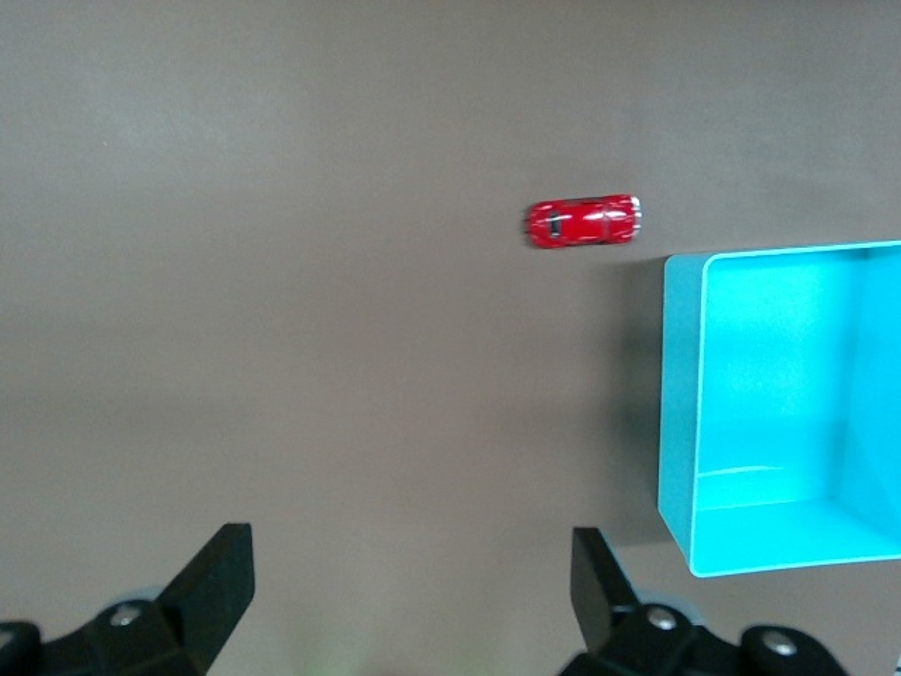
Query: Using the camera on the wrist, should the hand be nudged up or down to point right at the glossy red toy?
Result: Up
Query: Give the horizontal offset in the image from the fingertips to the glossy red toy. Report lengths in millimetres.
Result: 167 mm right
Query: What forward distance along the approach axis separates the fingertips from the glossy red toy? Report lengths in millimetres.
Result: 389 mm
